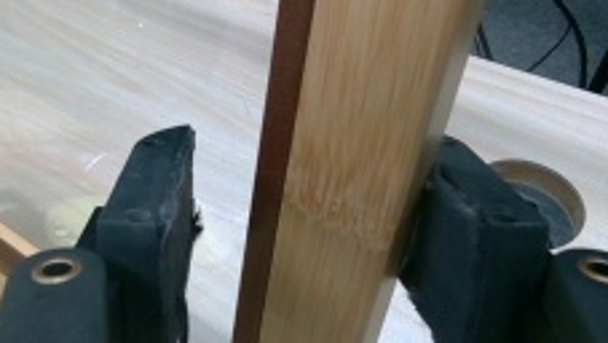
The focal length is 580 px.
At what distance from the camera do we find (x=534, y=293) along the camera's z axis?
0.250 ft

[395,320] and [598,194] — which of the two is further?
[598,194]

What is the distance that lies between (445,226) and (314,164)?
0.02 m

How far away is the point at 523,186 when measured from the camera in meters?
0.29

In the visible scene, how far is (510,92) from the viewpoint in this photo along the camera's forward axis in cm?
32.4

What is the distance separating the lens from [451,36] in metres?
0.07

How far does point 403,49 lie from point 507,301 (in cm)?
3.4

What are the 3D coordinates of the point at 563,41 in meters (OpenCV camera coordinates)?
(0.568, -0.289, 1.328)

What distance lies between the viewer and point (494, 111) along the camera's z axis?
31.5 cm

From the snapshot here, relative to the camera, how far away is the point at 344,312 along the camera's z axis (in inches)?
3.59

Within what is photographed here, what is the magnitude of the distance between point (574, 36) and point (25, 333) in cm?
145.7

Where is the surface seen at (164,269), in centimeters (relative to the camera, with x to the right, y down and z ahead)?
(-1.7, 1.2, 7.1)

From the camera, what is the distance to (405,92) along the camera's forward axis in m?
0.07

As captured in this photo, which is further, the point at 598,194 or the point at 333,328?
the point at 598,194

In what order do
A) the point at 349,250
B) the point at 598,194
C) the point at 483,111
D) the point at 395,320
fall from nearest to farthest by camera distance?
the point at 349,250 < the point at 395,320 < the point at 598,194 < the point at 483,111

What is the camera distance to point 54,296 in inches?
2.39

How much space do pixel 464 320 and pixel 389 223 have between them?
0.01 metres
